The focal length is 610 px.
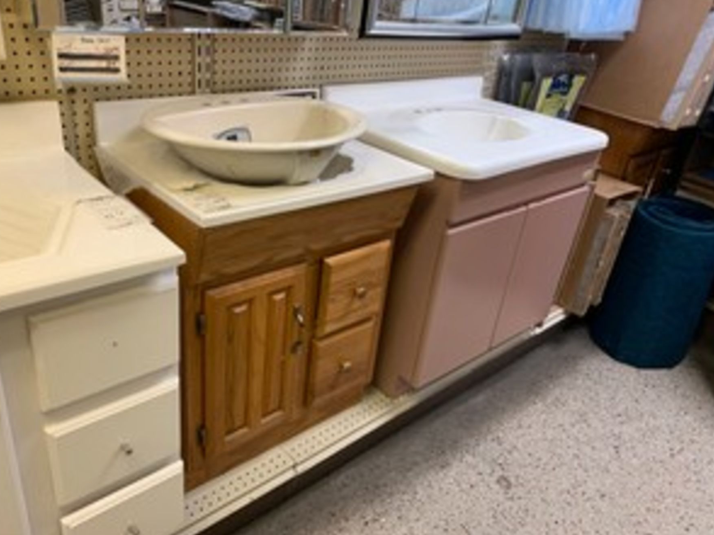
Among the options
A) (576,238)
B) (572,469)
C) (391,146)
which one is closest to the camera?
(391,146)

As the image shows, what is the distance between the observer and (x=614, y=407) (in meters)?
2.15

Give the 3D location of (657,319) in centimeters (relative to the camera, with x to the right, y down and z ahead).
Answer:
(111, 19, 227)

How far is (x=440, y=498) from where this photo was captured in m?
1.68

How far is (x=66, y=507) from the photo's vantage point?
1038 millimetres

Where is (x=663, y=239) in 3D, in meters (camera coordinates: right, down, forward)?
(1.08, -0.10, 2.15)

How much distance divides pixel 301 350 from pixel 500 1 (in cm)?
133

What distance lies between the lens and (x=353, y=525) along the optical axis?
1566mm

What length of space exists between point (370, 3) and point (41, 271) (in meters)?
1.17

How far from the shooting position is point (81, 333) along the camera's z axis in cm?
91

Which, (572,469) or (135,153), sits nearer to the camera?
(135,153)

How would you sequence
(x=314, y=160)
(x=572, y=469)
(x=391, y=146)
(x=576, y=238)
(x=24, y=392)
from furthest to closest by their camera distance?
(x=576, y=238)
(x=572, y=469)
(x=391, y=146)
(x=314, y=160)
(x=24, y=392)

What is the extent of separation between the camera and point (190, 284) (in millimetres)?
1169

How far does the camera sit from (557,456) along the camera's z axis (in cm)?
189

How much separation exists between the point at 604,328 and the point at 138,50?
197 cm

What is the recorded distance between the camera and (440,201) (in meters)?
1.51

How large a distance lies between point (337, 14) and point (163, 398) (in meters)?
1.09

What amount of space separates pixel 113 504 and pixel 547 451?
133cm

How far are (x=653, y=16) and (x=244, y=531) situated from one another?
2.08m

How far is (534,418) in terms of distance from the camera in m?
2.05

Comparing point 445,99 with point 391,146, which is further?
point 445,99

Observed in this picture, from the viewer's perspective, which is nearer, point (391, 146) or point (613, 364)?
point (391, 146)

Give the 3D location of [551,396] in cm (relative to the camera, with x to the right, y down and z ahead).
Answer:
(69, 46, 217)
